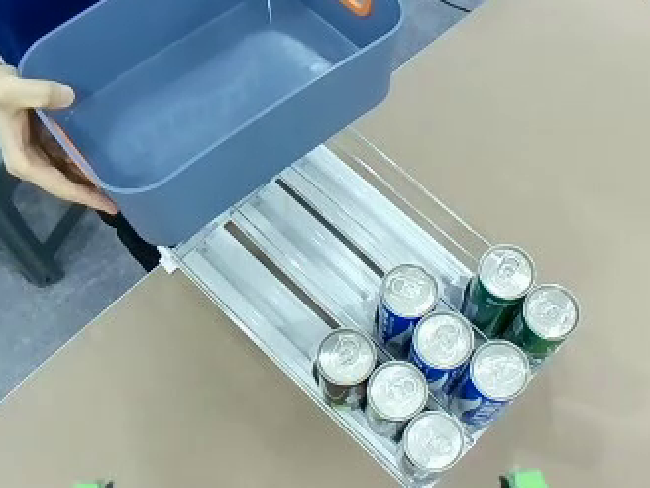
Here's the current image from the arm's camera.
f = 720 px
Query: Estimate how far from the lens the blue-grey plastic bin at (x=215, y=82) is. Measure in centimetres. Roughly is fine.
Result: 64 cm
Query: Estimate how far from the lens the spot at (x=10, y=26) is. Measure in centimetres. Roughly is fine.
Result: 65 cm
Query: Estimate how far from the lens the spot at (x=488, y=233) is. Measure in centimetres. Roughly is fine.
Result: 78 cm
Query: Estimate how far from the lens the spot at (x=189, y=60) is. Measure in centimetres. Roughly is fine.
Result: 65 cm
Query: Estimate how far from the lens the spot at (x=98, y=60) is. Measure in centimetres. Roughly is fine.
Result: 60 cm
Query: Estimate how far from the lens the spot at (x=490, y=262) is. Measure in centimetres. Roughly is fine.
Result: 62 cm
